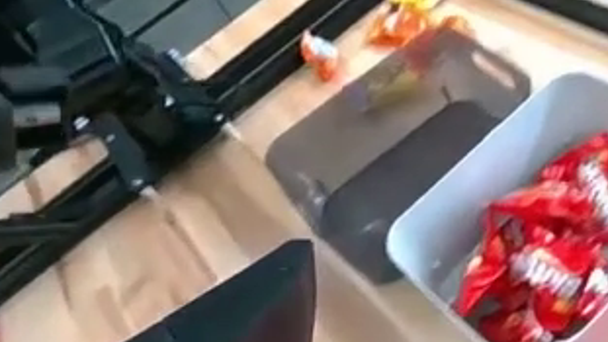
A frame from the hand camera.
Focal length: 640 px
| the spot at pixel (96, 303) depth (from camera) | 645 mm |
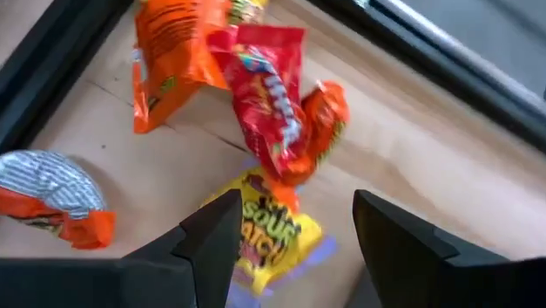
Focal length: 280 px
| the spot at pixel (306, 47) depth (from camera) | 189 mm |
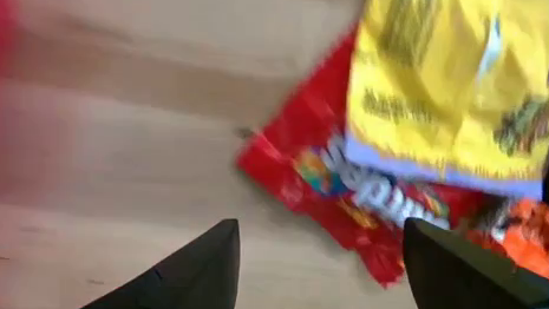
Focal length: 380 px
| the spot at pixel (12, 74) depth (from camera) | 127 mm |
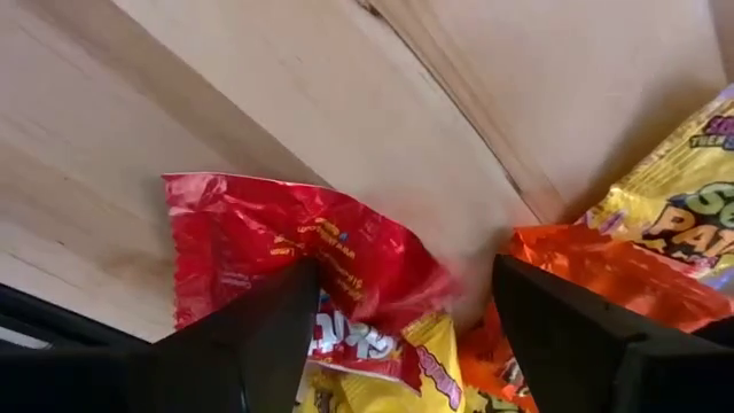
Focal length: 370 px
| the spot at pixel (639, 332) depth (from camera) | 63 mm |
